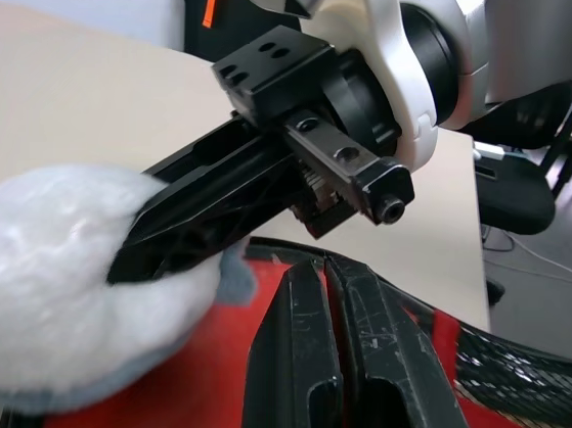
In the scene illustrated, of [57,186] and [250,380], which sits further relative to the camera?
[57,186]

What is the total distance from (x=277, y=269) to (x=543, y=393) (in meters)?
0.127

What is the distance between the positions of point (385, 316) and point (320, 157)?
0.050 metres

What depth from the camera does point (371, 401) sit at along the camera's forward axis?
60 mm

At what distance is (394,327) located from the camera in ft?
0.221

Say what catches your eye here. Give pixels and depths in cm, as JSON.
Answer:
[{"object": "ball", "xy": [47, 274], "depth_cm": 9.5}]

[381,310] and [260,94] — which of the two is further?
[260,94]

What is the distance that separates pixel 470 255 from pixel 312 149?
0.212 metres

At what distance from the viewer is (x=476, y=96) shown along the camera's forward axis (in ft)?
0.465

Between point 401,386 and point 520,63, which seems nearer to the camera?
point 401,386

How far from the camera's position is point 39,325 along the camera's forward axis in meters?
0.094

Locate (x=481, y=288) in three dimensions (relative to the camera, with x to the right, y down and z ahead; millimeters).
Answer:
(121, 47, 248)

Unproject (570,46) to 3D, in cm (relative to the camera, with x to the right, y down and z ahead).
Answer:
(9.6, -5.7, 13.6)

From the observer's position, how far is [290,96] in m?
0.119

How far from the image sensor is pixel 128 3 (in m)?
0.887

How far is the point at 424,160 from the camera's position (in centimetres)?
13.7

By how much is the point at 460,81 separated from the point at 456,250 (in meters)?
0.167

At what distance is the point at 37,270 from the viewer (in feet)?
0.308
